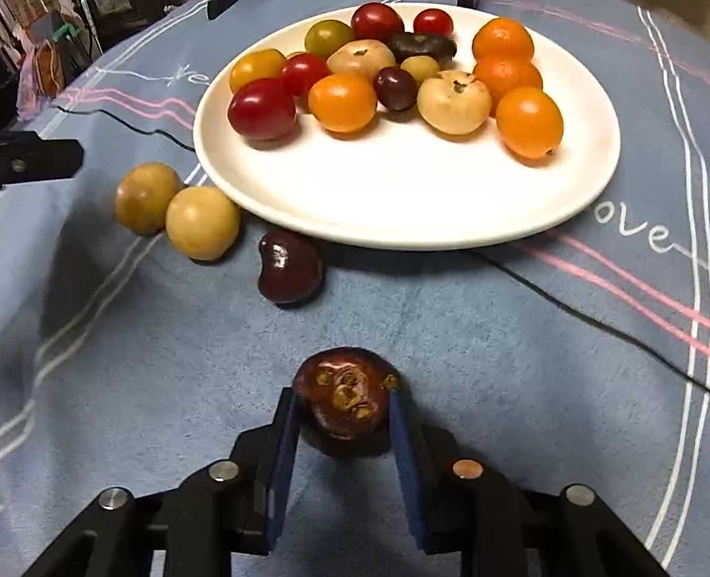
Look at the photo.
[INFO] shallower of the point at column 201, row 18 and the point at column 369, row 159: the point at column 369, row 159
[INFO] shallower of the point at column 413, row 114 and the point at column 609, row 297: the point at column 609, row 297
[INFO] depth of the point at column 481, row 276: 6.3 inches
[INFO] camera-to-point at column 366, row 309 distance: 6.3 inches
